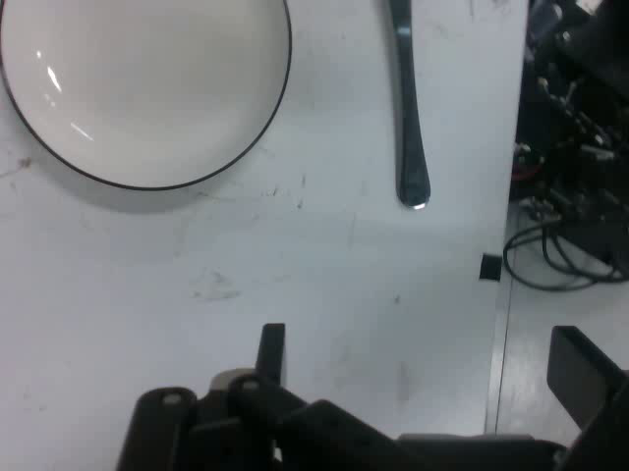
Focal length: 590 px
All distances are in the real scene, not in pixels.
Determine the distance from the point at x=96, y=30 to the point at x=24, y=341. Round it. I'd say 9 inches.
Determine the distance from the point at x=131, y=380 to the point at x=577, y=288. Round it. I'd say 32 inches.
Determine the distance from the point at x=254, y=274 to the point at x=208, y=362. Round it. I'd say 3 inches.
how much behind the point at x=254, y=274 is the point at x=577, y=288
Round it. Roughly 23 inches.
